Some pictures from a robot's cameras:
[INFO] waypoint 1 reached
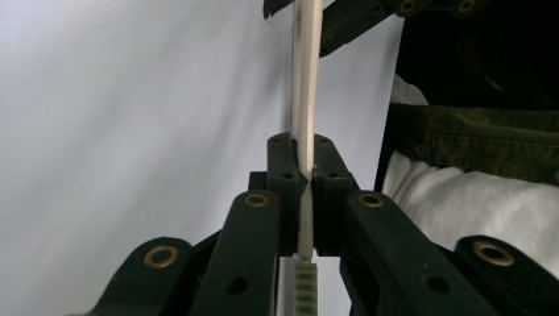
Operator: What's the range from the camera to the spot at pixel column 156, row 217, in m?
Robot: 0.125
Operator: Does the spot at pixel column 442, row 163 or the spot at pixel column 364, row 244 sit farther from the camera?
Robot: spot at pixel column 442, row 163
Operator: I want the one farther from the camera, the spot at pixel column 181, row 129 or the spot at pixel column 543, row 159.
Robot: spot at pixel column 543, row 159
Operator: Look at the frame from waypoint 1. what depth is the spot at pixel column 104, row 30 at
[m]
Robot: 0.140
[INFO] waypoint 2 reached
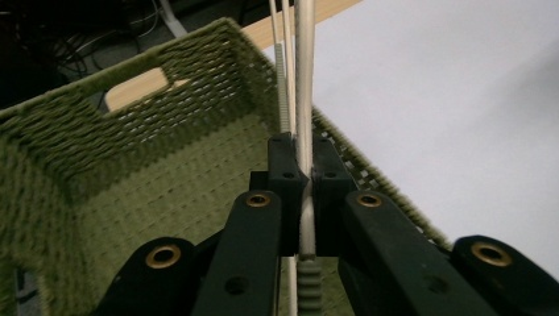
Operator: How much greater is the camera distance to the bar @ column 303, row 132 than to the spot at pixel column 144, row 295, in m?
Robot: 0.039
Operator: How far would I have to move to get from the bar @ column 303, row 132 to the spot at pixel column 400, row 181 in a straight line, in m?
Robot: 0.275
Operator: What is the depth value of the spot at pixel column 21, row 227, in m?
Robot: 0.233
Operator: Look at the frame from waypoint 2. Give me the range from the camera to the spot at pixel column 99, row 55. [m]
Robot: 1.527
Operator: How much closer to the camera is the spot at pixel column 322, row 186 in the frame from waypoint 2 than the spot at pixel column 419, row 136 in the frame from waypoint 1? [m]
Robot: 0.221
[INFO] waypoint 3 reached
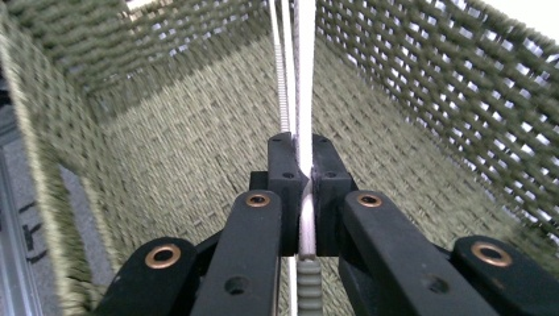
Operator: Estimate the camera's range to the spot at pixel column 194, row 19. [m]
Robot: 0.304
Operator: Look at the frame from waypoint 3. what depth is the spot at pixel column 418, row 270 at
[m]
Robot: 0.054
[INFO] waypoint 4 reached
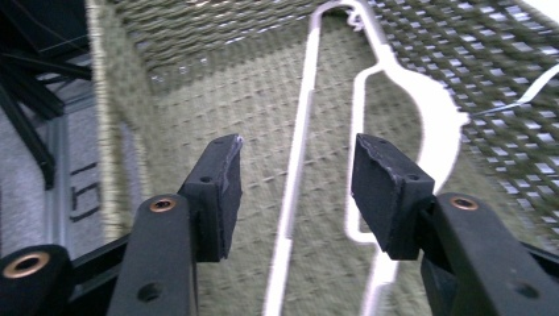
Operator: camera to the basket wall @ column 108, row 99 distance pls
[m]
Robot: 0.171
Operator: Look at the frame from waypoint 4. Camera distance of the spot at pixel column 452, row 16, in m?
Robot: 0.217
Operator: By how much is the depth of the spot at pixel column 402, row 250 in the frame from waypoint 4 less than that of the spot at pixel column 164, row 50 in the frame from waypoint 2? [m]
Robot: 0.220
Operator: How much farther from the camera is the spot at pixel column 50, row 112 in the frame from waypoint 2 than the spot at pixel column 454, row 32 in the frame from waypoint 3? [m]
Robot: 0.094
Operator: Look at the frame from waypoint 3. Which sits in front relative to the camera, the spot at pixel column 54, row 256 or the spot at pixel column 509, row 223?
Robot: spot at pixel column 54, row 256
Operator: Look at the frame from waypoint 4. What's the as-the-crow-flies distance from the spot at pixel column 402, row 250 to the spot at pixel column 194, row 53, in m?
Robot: 0.325
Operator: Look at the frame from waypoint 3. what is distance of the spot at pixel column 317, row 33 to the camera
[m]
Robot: 0.320
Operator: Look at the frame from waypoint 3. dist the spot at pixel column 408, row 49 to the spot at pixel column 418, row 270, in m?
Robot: 0.221
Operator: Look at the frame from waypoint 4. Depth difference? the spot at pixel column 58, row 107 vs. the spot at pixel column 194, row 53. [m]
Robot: 0.873
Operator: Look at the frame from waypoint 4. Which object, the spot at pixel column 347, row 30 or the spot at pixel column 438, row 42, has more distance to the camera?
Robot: spot at pixel column 347, row 30
